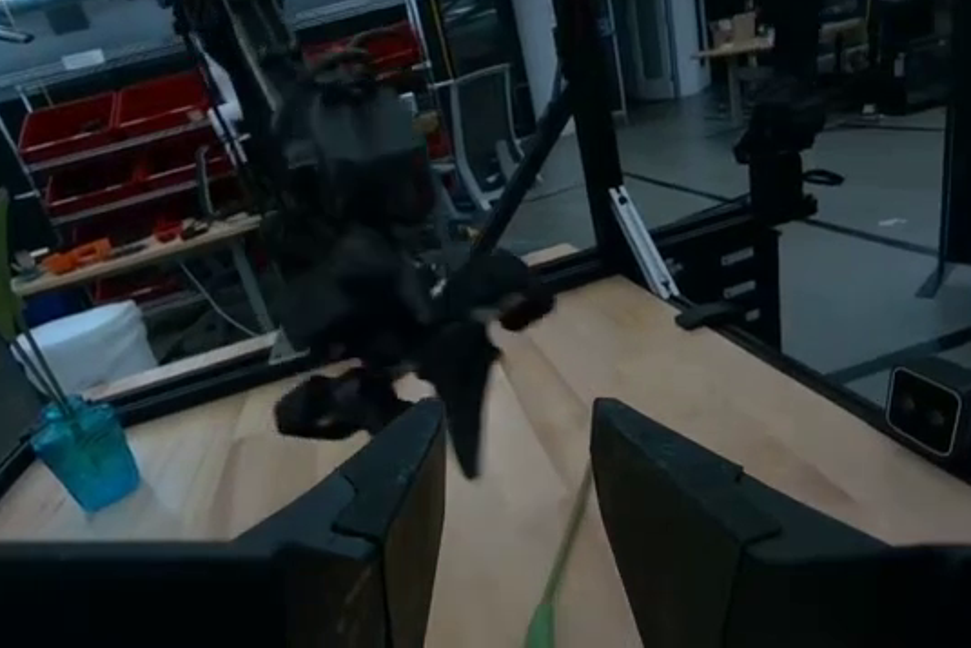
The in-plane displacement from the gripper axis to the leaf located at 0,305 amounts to 32.7 centimeters left and 6.4 centimeters down.
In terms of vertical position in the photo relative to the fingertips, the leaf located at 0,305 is further up.
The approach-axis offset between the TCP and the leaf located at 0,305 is 27.1 centimeters.
